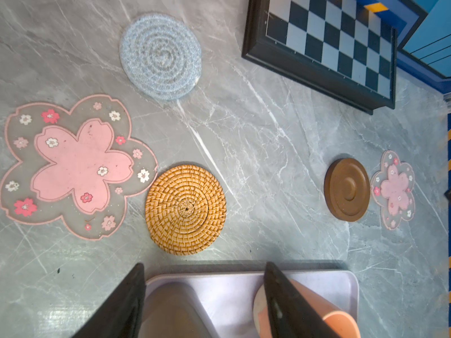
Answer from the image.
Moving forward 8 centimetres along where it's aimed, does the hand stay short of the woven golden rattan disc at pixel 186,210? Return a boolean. true
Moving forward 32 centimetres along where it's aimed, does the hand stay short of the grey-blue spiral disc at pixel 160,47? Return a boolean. false
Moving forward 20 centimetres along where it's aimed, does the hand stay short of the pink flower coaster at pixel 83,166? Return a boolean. false
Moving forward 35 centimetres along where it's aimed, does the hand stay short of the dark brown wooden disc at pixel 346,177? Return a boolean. false
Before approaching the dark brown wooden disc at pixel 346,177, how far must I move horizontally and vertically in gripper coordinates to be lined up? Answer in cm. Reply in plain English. To center the dark brown wooden disc at pixel 346,177 on the tool axis, the gripper moves 26.4 centimetres to the right and 8.7 centimetres down.
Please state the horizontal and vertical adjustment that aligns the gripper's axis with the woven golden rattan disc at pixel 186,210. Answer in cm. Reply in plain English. The sideways and vertical offset from the gripper's axis to the woven golden rattan disc at pixel 186,210 is 2.2 centimetres to the left and 7.2 centimetres down.
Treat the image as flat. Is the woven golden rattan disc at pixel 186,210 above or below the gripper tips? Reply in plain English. In the image, the woven golden rattan disc at pixel 186,210 is above the gripper tips.
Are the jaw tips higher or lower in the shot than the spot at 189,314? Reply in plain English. The jaw tips are higher in the shot.
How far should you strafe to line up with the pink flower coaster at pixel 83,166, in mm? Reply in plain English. Measured sideways from the fingers, the position of the pink flower coaster at pixel 83,166 is 134 millimetres to the left.
